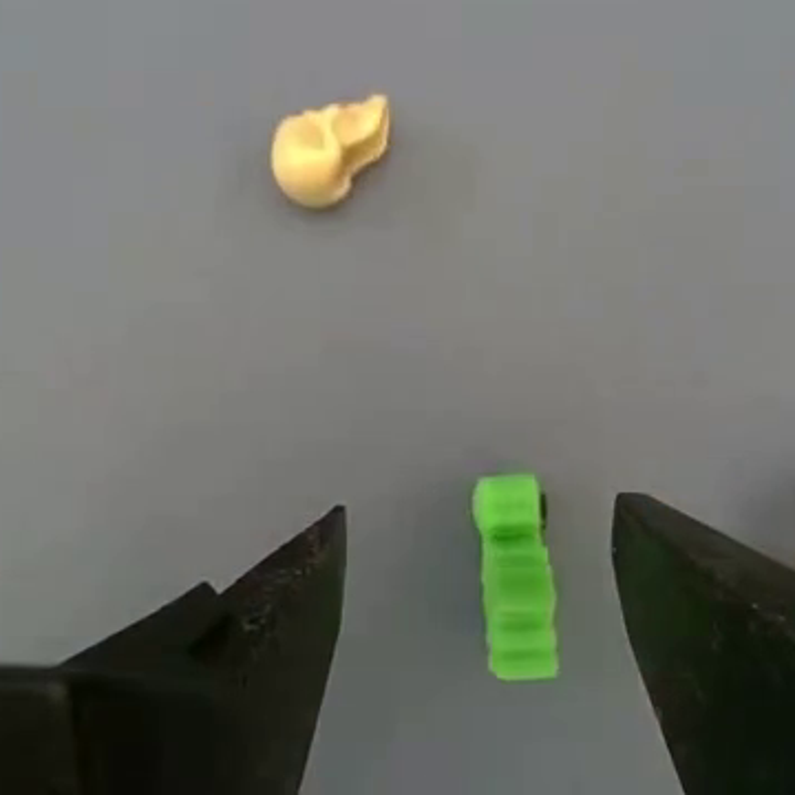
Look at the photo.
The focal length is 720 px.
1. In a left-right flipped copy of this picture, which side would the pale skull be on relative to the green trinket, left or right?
right
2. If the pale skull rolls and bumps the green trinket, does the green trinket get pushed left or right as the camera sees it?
right
